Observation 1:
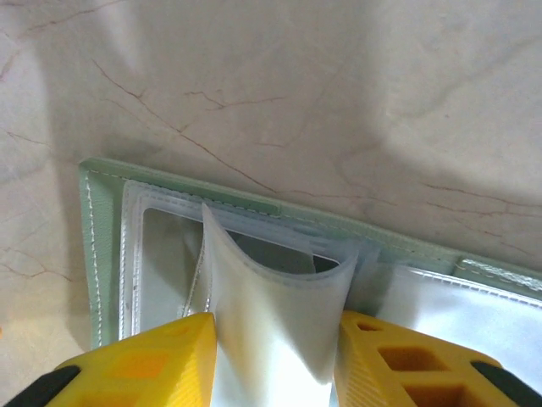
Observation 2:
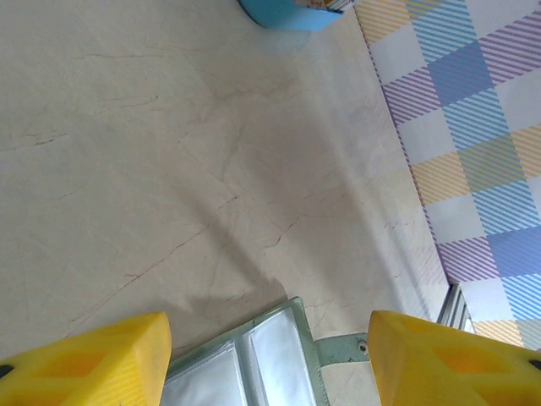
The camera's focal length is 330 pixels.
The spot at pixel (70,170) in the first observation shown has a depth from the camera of four inches.
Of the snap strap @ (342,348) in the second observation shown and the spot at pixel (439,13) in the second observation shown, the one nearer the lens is the snap strap @ (342,348) in the second observation shown.
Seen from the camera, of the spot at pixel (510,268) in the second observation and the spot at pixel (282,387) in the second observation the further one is the spot at pixel (510,268) in the second observation.
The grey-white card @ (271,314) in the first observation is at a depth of three inches.
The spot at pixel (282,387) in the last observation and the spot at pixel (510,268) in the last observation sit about twenty-four inches from each other.
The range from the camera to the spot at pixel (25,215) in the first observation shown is five inches.
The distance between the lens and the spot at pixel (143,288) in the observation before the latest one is four inches.
